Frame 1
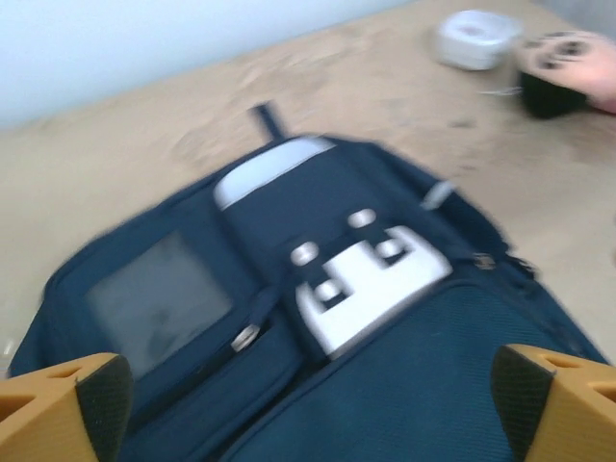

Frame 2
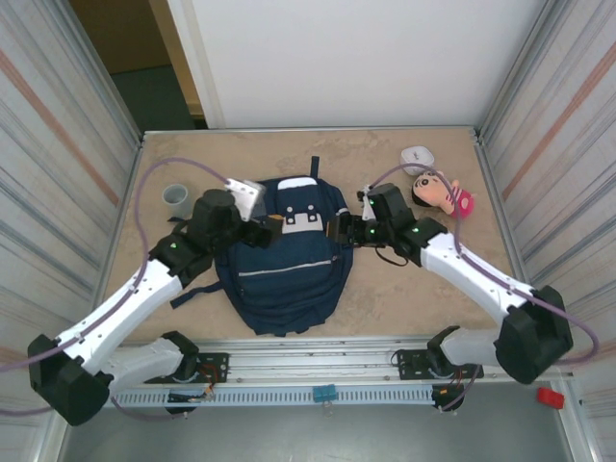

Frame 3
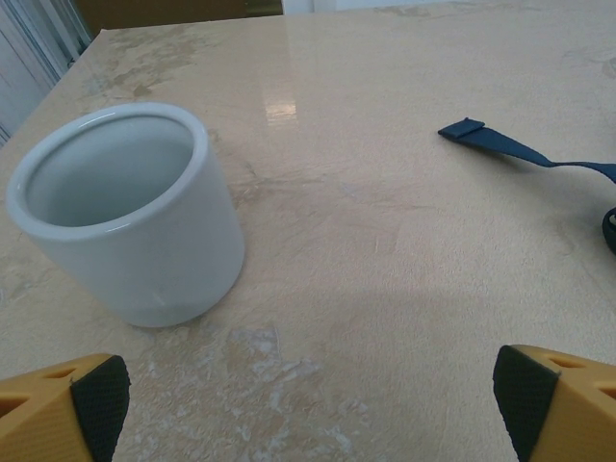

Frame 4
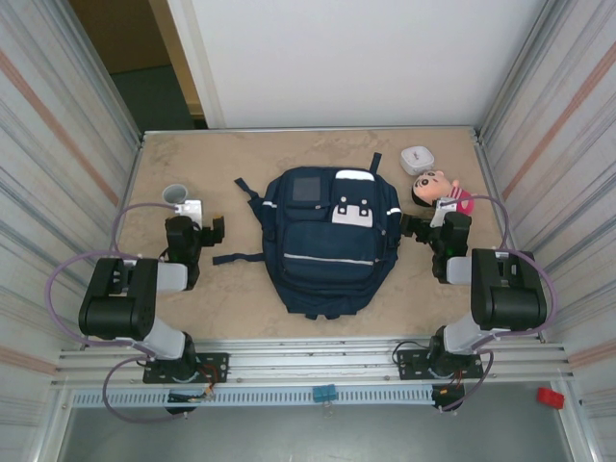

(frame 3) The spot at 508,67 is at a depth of 0.283 m.
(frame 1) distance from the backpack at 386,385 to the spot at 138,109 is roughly 0.447 m
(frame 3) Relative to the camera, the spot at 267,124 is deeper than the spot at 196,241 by 0.124 m.
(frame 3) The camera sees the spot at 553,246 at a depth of 0.183 m.
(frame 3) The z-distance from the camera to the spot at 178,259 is 0.145 m.
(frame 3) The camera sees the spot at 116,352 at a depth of 0.173 m.
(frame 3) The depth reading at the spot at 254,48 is 0.348 m.
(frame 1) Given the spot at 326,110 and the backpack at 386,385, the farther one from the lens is the spot at 326,110.
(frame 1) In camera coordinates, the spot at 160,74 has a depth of 0.536 m.
